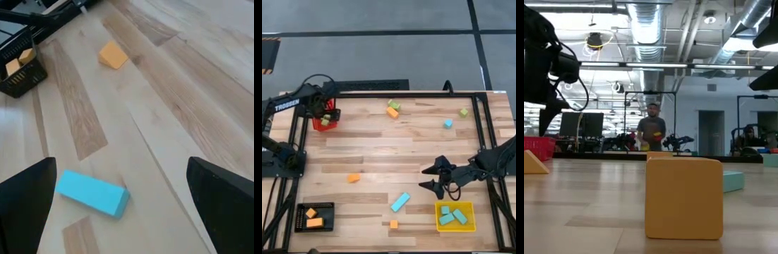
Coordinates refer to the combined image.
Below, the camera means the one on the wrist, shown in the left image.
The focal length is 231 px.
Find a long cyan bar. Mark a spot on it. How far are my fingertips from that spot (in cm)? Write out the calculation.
Where the fingertips would meet: pixel (123, 168), depth ≈ 10.9 cm
Long cyan bar: pixel (92, 193), depth ≈ 25.4 cm
Ahead = object depth − fingertip depth = 25.4 − 10.9 = 14.5 cm
Right of the fingertips ≈ -2.1 cm
Down from the fingertips ≈ 5.3 cm
Distance = √(ahead² + right² + down²) = √(14.5² + (-2.1)² + 5.3²) = 15.6 cm
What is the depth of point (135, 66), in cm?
35.7
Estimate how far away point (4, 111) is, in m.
0.482
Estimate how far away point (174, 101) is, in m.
0.285
